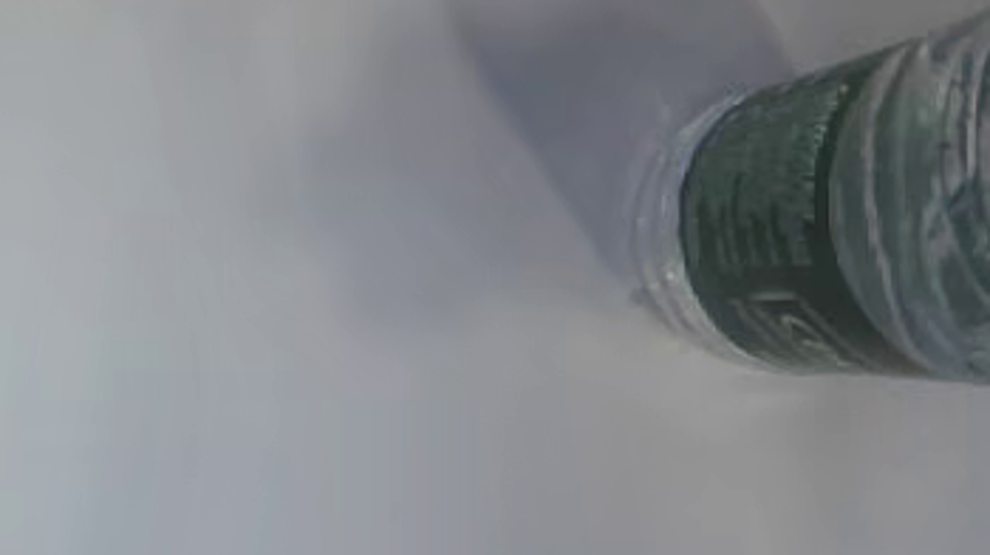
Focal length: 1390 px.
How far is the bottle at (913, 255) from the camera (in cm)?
20.9
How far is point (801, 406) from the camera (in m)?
0.298
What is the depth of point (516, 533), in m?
0.288
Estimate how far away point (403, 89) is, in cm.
28.4
